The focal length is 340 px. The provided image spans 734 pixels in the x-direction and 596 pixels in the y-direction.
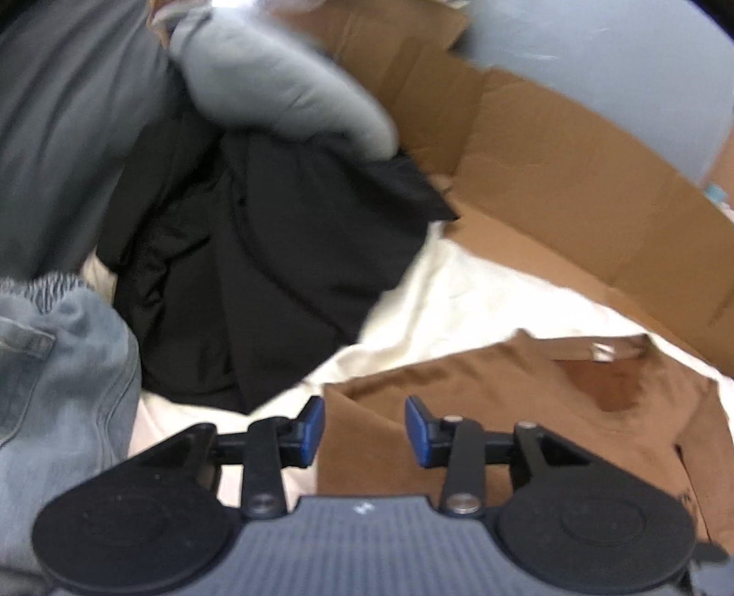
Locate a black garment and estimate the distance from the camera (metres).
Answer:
[275, 275], 0.207 metres

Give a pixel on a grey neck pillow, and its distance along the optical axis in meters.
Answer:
(284, 88), 0.208 meters

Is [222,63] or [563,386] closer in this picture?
[222,63]

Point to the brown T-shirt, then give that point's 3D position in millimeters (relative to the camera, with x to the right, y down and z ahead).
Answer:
[526,403], at (128, 66, 247)

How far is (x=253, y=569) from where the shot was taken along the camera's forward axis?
0.042m

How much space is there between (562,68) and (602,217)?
0.208 m

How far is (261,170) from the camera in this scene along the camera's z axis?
0.223m

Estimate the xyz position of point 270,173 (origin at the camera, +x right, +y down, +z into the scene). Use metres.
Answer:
(-0.068, -0.105, 0.224)

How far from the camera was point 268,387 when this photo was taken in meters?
0.197

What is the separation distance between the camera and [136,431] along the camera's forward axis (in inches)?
6.51

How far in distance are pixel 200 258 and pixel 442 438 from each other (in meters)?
0.197

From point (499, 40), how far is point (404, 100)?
6.36 inches

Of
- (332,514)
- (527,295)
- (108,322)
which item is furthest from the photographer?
(527,295)

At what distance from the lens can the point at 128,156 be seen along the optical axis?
0.659ft

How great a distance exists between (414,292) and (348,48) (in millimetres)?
314

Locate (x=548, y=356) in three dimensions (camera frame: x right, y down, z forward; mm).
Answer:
(166, 34, 278)

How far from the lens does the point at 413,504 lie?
5.8cm

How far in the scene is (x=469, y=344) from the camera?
0.874ft

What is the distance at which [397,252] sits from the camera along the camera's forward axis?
0.245 meters

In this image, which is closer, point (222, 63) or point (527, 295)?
point (222, 63)
